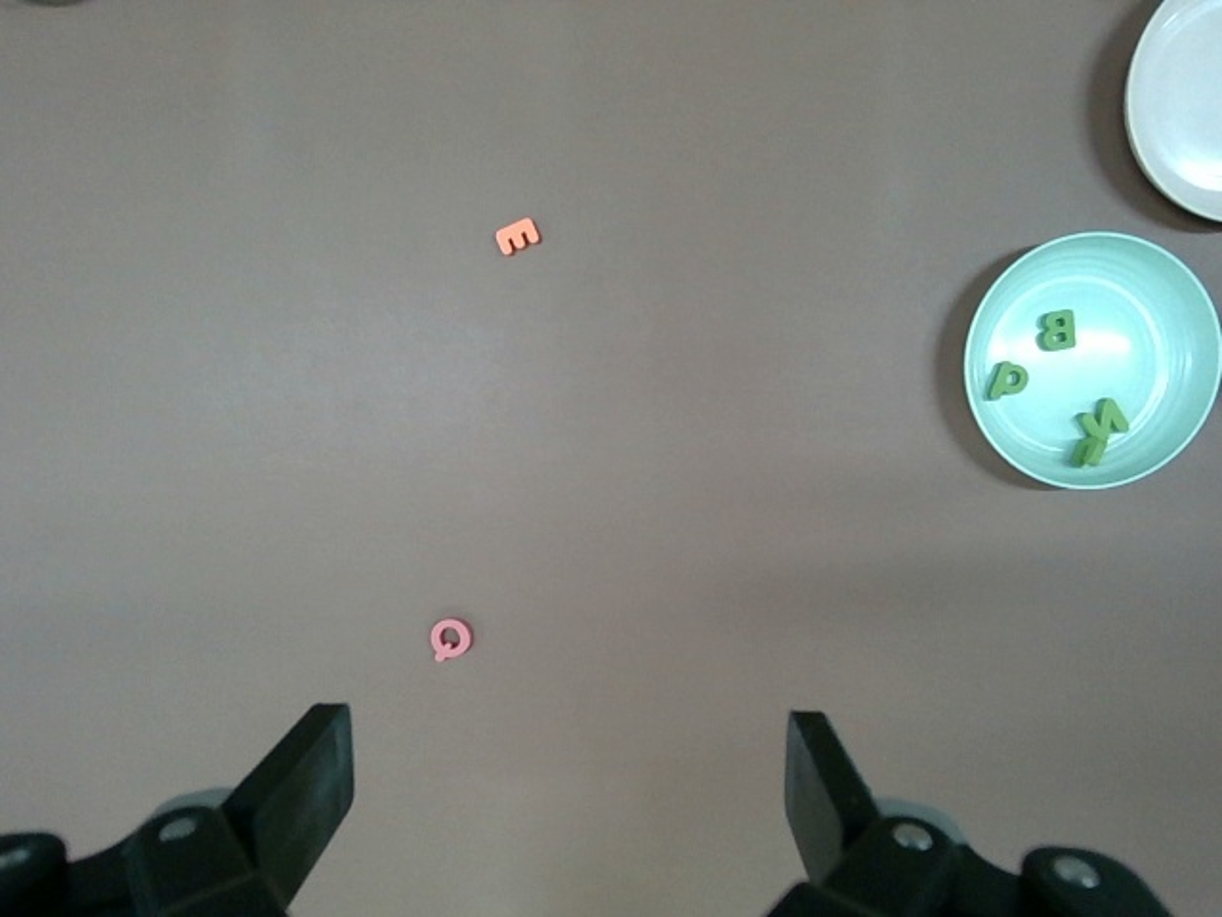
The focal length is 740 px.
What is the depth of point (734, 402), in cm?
60.2
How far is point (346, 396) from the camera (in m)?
0.612
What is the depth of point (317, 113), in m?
0.596
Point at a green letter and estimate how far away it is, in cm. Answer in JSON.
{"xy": [1058, 323], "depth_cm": 58.2}
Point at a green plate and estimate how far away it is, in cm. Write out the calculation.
Location: (1093, 354)
Edge pixels: (1093, 234), (1093, 488)
Apparent size = 488 - 234 = 254 px
Physical size ~ 19.5 cm
Distance = focal length * physical size / apparent size = 740 * 19.5 / 254 = 56.8 cm
